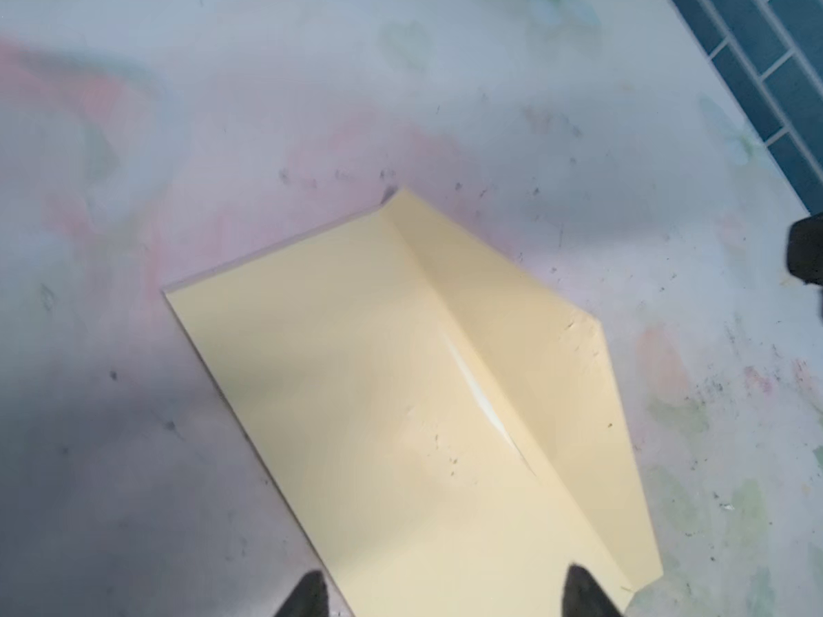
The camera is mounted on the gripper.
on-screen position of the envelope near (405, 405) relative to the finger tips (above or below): Above.
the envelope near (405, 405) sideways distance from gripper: Left 0.014 meters.
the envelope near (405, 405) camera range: 0.213 meters.
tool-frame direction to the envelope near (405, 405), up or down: Down.
